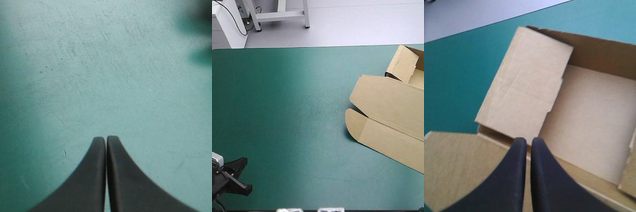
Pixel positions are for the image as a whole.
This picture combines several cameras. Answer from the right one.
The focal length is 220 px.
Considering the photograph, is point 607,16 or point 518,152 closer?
point 518,152

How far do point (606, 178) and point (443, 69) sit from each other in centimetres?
41.9

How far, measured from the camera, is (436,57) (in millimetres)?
538

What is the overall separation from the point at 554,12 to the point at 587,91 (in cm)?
20.4

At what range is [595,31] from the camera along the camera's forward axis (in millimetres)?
428

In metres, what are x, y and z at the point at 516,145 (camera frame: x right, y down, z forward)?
(-0.007, 0.019, 0.106)

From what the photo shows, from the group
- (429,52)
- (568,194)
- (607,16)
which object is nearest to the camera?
(568,194)

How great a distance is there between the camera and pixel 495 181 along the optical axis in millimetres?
78

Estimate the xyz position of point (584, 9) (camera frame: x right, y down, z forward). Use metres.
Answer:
(0.113, -0.201, 0.449)

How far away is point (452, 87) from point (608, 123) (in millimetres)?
338

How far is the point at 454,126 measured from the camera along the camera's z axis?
0.46 m

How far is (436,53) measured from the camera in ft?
1.78

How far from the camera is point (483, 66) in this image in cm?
48.4

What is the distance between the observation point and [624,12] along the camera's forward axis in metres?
0.42

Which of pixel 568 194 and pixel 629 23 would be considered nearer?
pixel 568 194

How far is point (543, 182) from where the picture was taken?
7.8 centimetres

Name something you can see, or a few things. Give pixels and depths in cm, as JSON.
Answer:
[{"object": "tray", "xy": [597, 119], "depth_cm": 36.6}]
